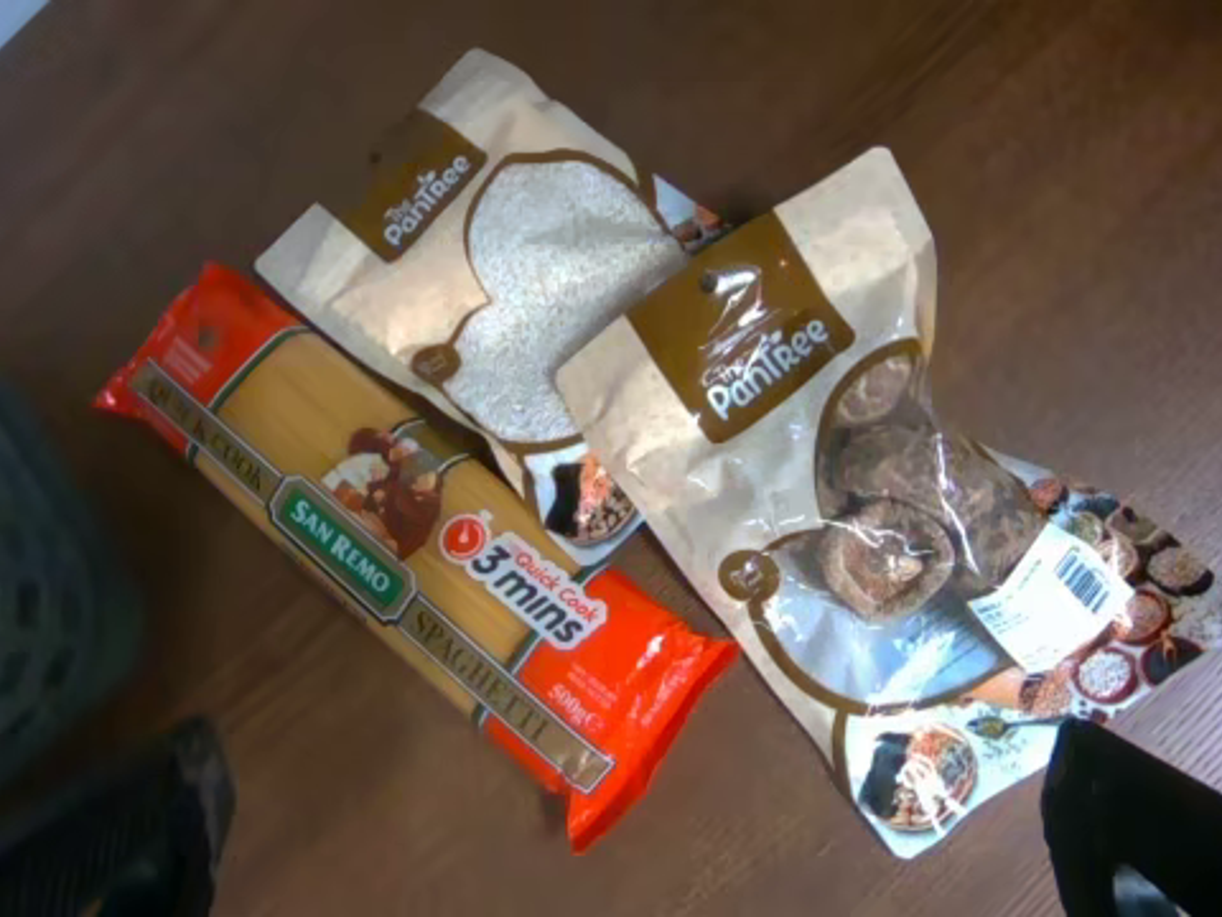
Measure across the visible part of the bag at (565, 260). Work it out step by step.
Real size ≈ 14.1 cm
Opposite edges: (437, 404), (644, 173)
Size in pixels = √((644 − 437)² + (404 − 173)²) = 310 px
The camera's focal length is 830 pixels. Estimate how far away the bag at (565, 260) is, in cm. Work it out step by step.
Depth = focal length × real size / size in pixels = 830 × 14.1 / 310 = 37.8 cm
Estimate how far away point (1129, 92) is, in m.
0.35
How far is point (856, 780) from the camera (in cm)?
31.4
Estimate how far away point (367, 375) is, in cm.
37.6
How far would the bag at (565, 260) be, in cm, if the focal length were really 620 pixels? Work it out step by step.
Depth = focal length × real size / size in pixels = 620 × 14.1 / 310 = 28.2 cm
